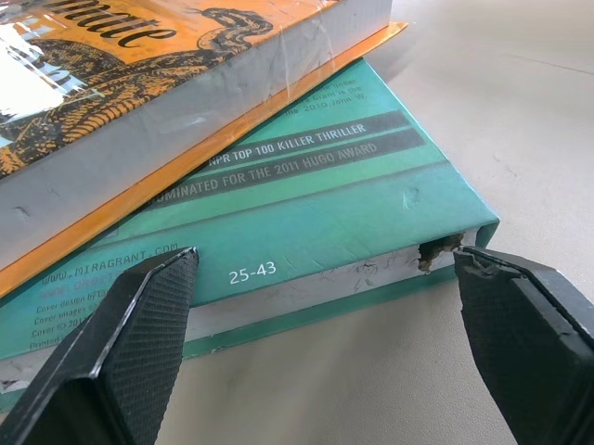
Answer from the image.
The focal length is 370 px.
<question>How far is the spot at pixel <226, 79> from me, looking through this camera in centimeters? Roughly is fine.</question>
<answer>13 centimetres, roughly.</answer>
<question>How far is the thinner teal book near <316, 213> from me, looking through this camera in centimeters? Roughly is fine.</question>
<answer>11 centimetres, roughly.</answer>
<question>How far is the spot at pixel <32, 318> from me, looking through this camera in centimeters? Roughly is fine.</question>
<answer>10 centimetres, roughly.</answer>
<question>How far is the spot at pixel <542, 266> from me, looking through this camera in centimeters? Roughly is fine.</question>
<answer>7 centimetres, roughly.</answer>
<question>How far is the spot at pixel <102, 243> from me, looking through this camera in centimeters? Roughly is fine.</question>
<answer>11 centimetres, roughly.</answer>
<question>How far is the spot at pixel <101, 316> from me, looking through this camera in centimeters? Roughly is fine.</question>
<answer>6 centimetres, roughly.</answer>
